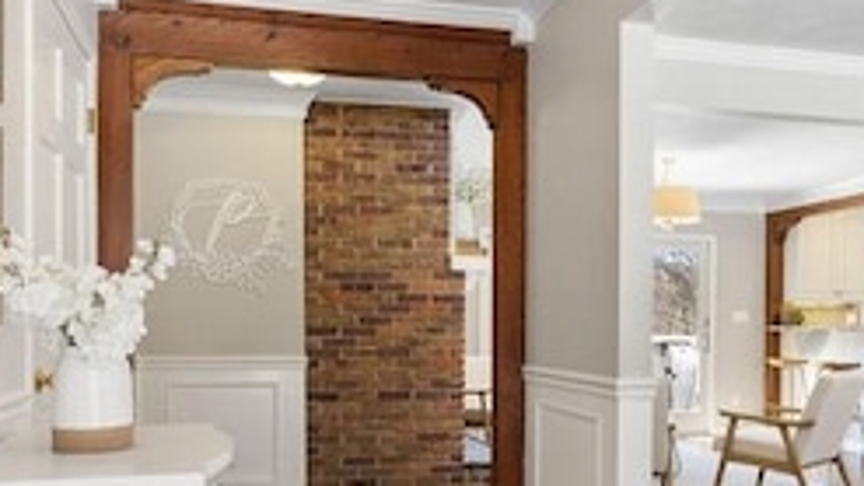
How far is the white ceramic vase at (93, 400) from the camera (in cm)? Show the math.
Opposite edges: (90, 349), (90, 453)
Real size ≈ 20.2 cm
Size in the image = 453 - 349 = 104 px
Focal length ≈ 960 px
Distance from the camera = focal length · real size / size in the image = 960 · 20.2 / 104 = 186.5 cm
